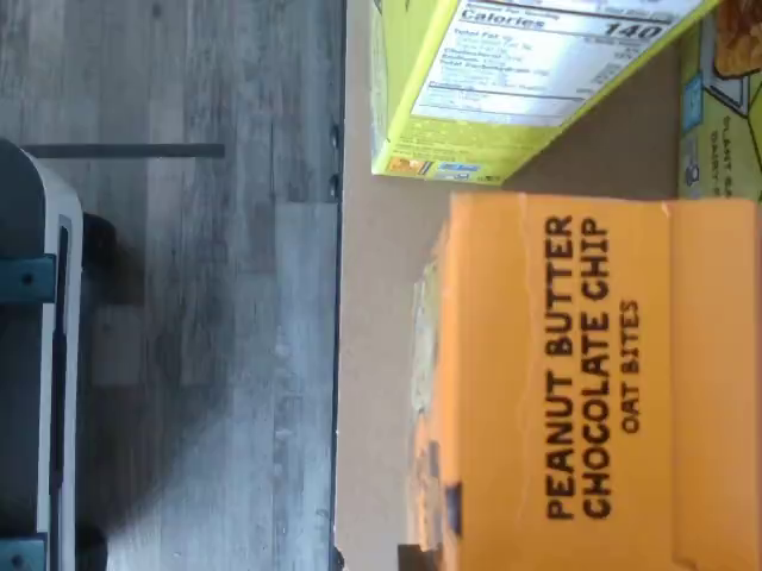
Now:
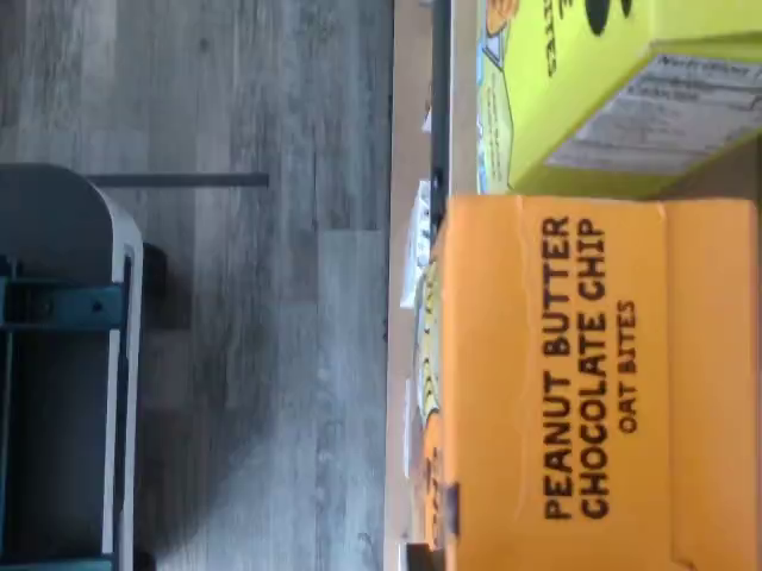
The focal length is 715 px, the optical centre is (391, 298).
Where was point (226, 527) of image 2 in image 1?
[181, 504]
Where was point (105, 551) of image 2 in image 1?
[40, 529]
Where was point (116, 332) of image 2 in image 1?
[50, 306]
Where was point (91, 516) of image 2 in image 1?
[25, 494]
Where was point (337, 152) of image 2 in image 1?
[295, 122]
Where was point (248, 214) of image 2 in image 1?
[202, 186]
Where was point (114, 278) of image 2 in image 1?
[47, 250]
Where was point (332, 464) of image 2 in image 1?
[290, 440]
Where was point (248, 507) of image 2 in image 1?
[203, 484]
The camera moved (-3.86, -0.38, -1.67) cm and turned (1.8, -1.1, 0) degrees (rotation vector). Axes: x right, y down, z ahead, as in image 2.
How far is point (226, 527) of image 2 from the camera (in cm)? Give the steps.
Match in image 1: (181, 504)
Lens distortion: small
Corrected for the turn = (181, 504) rotated by (-1.8, 1.1, 0) degrees = (194, 527)
Parallax in x = 194 - 226 = -32 px
Pixels from centre = 194 - 391 = -197 px
Depth = (focal length * move right - pixels from centre * move ahead) / parallax = (715 * (-3.86) - (-197) * (-1.67)) / (-32) = (-2759.9 - 328.99) / (-32) = -3088.89 / (-32) = 96.5 cm
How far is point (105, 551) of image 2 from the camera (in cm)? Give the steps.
Match in image 1: (40, 529)
Lens distortion: small
Corrected for the turn = (40, 529) rotated by (-1.8, 1.1, 0) degrees = (53, 552)
Parallax in x = 53 - 105 = -52 px
Pixels from centre = 53 - 391 = -338 px
Depth = (focal length * move right - pixels from centre * move ahead) / parallax = (715 * (-3.86) - (-338) * (-1.67)) / (-52) = (-2759.9 - 564.46) / (-52) = -3324.36 / (-52) = 63.9 cm
